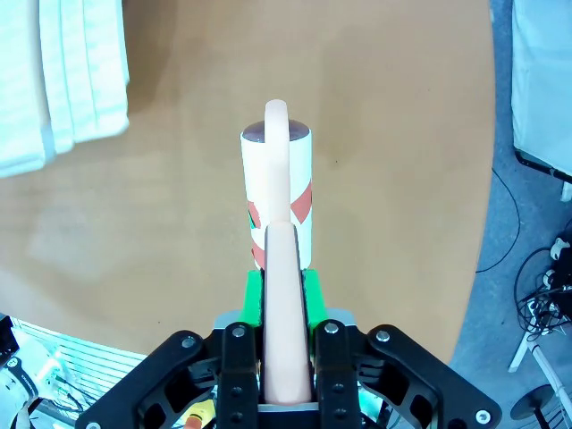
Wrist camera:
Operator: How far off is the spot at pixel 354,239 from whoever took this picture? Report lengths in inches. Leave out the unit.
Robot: 15.8
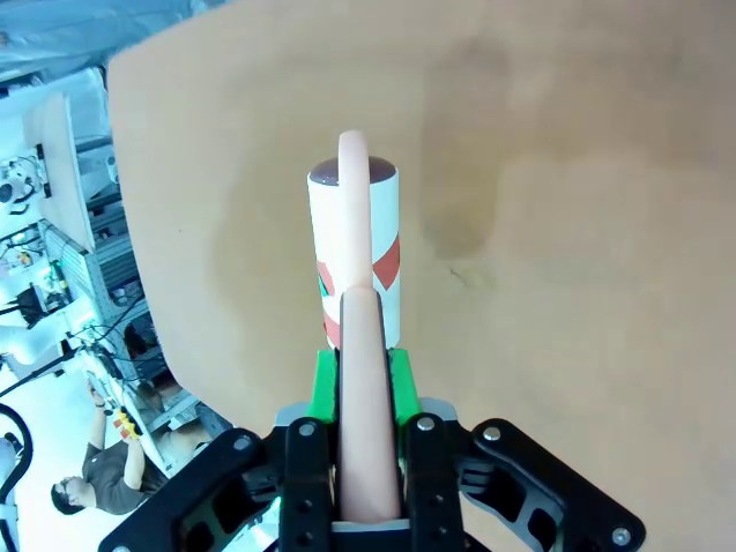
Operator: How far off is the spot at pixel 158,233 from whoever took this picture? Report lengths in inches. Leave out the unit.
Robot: 21.9
